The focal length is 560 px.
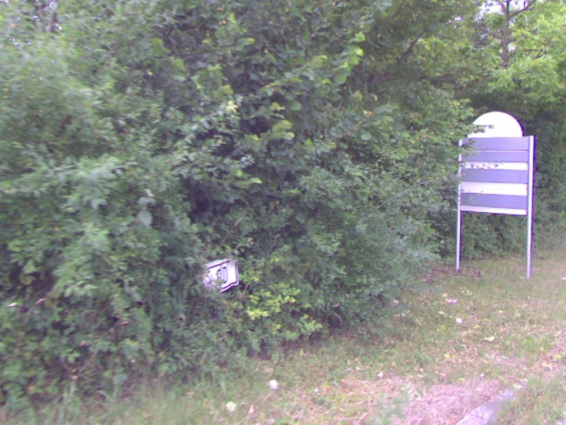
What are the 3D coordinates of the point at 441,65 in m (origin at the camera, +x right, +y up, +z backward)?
(1.84, 1.69, -7.04)

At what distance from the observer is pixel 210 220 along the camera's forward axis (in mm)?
4221

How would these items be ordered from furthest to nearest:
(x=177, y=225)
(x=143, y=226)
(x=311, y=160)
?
(x=311, y=160), (x=177, y=225), (x=143, y=226)

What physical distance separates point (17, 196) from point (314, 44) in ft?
9.80

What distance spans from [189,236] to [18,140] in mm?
1485

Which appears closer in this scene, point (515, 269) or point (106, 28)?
point (106, 28)

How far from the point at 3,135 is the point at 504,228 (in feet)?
37.9

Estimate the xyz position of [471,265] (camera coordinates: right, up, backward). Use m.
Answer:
(3.20, -0.86, -10.70)

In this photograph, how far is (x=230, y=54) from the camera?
416 cm

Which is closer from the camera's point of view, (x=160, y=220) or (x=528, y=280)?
(x=160, y=220)

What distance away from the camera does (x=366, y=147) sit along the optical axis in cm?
576

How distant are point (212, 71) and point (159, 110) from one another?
0.44m

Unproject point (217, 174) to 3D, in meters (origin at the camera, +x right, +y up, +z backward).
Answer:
(-0.47, 0.27, -4.05)

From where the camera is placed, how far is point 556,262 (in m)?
11.8

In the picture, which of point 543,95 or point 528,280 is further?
point 543,95

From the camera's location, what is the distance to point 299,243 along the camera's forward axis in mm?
4841

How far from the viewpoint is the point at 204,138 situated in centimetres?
419

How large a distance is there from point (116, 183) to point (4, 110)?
30.2 inches

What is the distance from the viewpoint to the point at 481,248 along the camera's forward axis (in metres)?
12.0

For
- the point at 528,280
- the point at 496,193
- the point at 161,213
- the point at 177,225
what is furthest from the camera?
the point at 496,193

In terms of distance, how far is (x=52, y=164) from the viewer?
8.94 feet

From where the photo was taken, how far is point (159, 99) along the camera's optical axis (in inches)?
149

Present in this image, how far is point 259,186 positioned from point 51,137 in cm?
186
